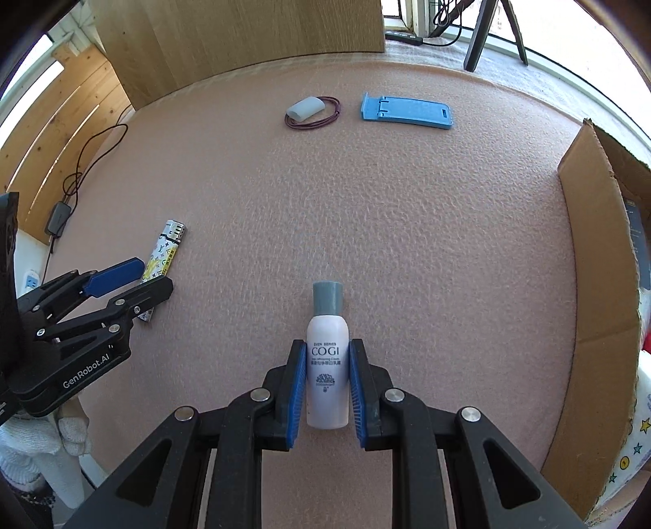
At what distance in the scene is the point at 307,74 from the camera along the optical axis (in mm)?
220

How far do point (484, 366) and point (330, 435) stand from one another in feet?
0.294

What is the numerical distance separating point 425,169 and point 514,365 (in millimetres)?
136

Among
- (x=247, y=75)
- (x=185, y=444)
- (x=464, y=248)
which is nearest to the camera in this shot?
(x=185, y=444)

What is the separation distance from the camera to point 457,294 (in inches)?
4.88

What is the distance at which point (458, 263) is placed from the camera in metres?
0.128

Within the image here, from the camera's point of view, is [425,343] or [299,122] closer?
[425,343]

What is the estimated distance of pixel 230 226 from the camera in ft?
0.544

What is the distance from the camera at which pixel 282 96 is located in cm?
20.9

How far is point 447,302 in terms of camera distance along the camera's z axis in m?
0.124

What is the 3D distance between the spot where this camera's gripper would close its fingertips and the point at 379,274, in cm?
5.0

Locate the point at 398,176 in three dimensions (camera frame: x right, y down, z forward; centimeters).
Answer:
(4.8, -7.0, 15.2)

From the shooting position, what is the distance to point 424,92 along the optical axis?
0.583 ft

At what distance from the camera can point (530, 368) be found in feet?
0.334

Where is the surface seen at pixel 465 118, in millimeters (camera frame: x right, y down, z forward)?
(122, -144, 160)

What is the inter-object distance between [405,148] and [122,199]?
1.041ft

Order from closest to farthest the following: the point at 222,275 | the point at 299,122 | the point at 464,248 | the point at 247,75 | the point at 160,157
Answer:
1. the point at 464,248
2. the point at 222,275
3. the point at 299,122
4. the point at 160,157
5. the point at 247,75

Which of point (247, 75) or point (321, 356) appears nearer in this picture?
point (321, 356)

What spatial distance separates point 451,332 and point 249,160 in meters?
0.193

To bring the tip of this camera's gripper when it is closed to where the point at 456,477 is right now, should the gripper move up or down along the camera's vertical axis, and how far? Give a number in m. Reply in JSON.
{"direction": "down", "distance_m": 0.023}

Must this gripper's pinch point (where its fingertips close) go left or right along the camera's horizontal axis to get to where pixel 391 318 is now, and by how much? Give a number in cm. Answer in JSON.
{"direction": "right", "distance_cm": 3.3}

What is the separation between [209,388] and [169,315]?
0.063 metres

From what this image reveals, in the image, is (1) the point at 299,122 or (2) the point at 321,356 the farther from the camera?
(1) the point at 299,122

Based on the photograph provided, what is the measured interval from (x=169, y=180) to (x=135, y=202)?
0.055m

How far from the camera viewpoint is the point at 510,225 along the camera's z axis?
0.419 ft

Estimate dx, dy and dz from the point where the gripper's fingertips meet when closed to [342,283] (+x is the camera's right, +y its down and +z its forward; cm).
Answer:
(0.8, -3.6, 0.9)

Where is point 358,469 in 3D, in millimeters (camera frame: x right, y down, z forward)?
(17, 99, 106)
